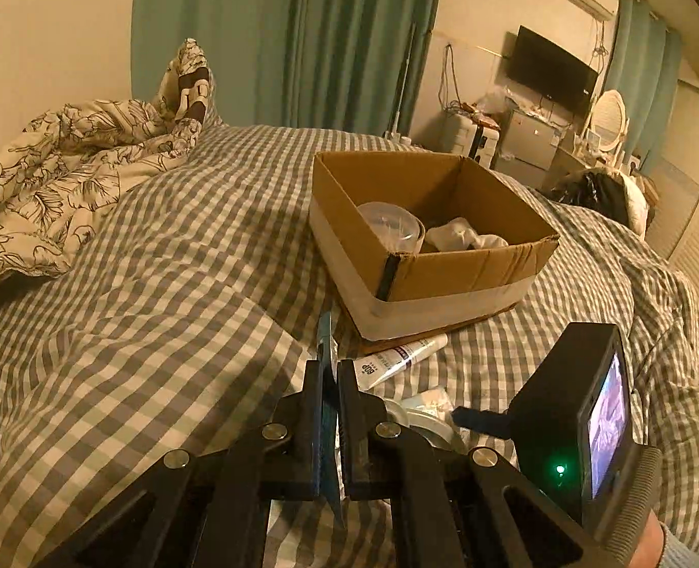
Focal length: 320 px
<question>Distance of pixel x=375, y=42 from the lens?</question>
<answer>The camera is 167.9 centimetres from pixel x=375, y=42.</answer>
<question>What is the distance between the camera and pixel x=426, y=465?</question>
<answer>About 6.1 centimetres from the camera.</answer>
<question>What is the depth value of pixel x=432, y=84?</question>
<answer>About 181.3 centimetres from the camera.</answer>
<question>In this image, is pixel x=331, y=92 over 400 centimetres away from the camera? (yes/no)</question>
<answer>No.</answer>
